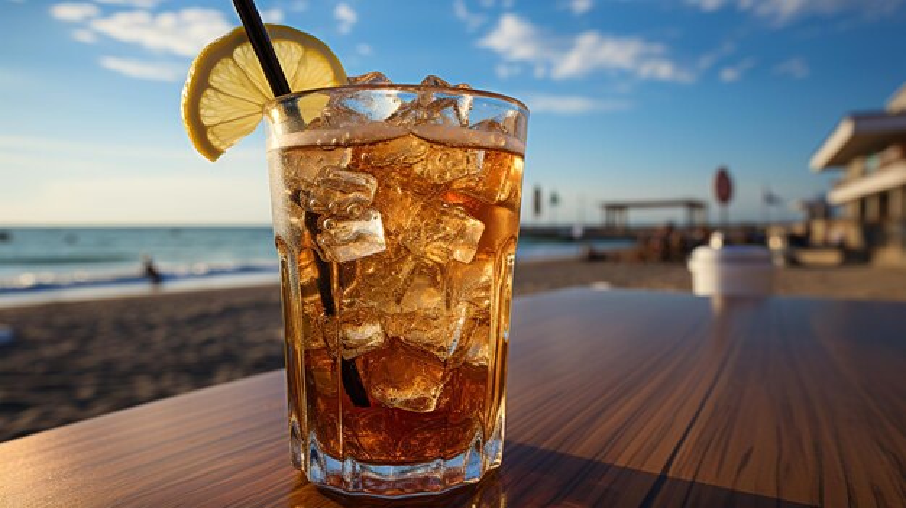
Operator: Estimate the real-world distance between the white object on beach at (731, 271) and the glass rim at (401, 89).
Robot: Approx. 828 mm.
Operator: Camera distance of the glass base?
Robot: Approx. 227 mm.
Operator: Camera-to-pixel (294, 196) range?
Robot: Approx. 253 mm.
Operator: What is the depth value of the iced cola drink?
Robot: Approx. 247 mm.
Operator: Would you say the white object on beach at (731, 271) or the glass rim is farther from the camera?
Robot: The white object on beach.
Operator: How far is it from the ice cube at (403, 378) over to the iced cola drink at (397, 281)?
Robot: Approx. 32 mm.
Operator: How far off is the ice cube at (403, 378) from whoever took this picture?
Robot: Approx. 244 mm.
